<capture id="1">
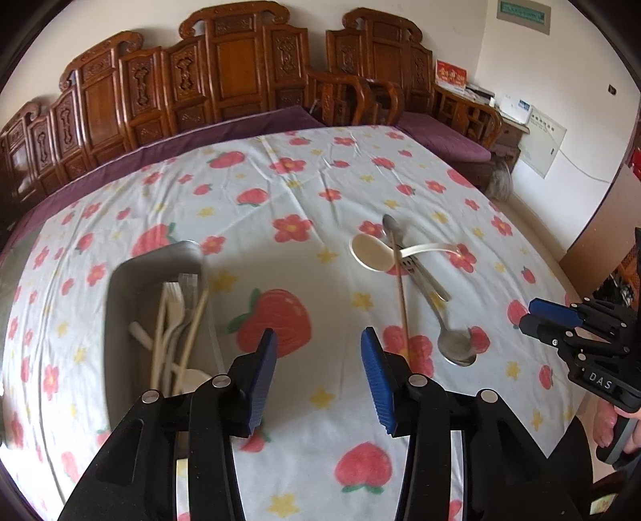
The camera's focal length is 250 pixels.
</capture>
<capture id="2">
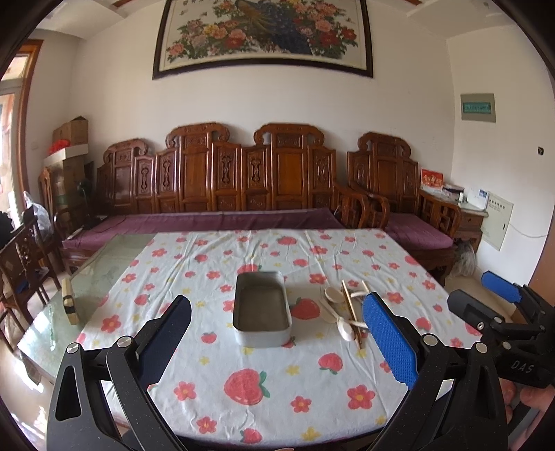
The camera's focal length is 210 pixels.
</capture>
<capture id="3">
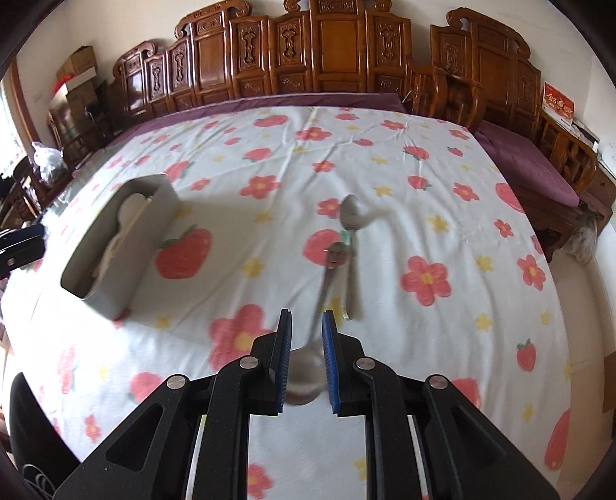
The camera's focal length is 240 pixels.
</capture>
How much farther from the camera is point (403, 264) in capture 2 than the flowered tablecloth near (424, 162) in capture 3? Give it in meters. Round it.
0.35
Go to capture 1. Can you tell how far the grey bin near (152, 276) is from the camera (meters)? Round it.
0.24
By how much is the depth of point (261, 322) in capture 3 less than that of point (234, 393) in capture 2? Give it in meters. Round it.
0.10
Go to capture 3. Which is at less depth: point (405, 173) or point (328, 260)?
point (328, 260)
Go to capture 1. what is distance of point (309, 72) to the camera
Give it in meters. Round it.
0.87
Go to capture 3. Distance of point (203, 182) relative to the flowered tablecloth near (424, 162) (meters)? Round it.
0.36
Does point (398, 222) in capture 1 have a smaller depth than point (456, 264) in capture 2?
Yep.
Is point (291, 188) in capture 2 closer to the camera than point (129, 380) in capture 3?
Nope.
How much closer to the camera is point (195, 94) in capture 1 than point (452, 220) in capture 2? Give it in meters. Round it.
0.37
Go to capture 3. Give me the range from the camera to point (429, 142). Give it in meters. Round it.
0.38
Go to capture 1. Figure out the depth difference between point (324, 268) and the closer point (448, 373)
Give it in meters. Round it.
0.07
